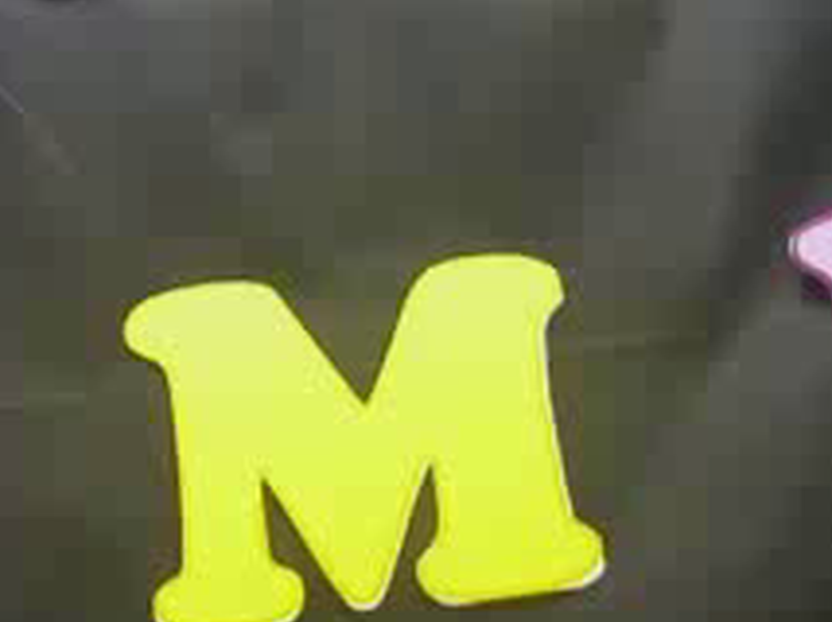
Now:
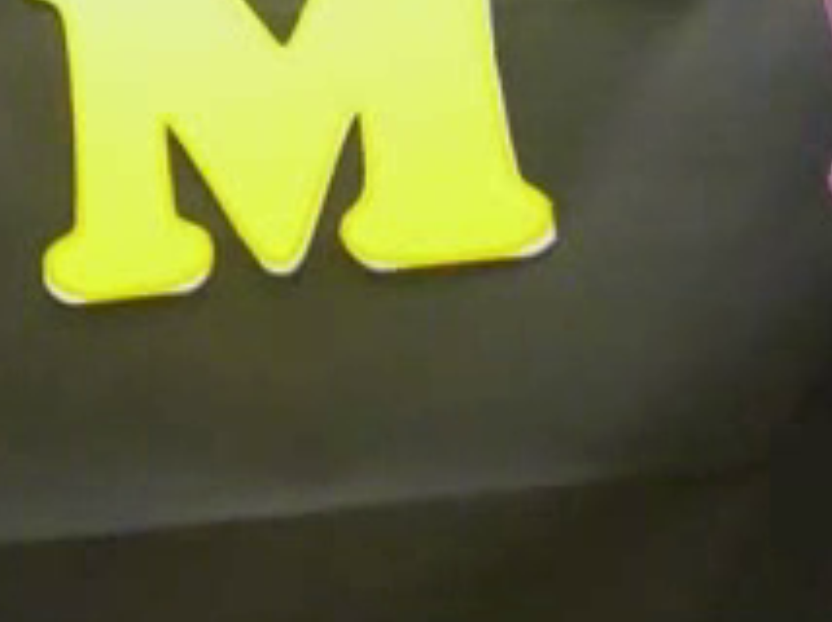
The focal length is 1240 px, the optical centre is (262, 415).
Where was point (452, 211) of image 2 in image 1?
[514, 550]
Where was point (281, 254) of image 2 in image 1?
[365, 593]
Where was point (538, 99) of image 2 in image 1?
[589, 443]
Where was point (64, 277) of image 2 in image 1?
[172, 615]
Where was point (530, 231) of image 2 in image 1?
[583, 565]
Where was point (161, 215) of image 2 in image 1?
[257, 560]
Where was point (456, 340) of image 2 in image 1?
out of view
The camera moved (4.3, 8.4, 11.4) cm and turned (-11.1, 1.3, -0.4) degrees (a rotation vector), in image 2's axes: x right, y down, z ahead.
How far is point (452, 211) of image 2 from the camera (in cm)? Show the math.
Match in image 1: (514, 550)
Lens distortion: too large to triangulate
Depth ≈ 79.8 cm
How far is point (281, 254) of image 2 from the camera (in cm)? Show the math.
Match in image 1: (365, 593)
Lens distortion: too large to triangulate
Depth ≈ 79.7 cm
